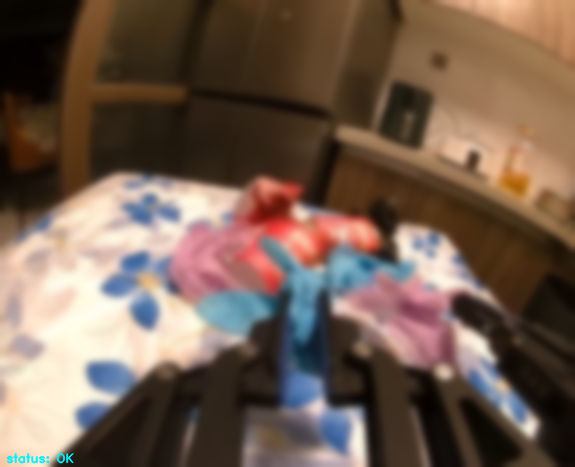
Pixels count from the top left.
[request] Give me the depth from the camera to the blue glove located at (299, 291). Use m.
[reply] 0.119 m
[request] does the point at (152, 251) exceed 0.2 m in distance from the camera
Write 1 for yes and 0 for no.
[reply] 1
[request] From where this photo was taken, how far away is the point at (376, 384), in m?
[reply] 0.059 m
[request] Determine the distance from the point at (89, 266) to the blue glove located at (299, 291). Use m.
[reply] 0.228 m
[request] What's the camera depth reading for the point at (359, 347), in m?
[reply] 0.074 m
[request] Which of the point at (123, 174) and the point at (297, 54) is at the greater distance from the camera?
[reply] the point at (297, 54)
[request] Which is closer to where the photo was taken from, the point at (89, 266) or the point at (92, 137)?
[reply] the point at (89, 266)
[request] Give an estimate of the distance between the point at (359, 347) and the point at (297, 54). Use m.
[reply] 0.946 m
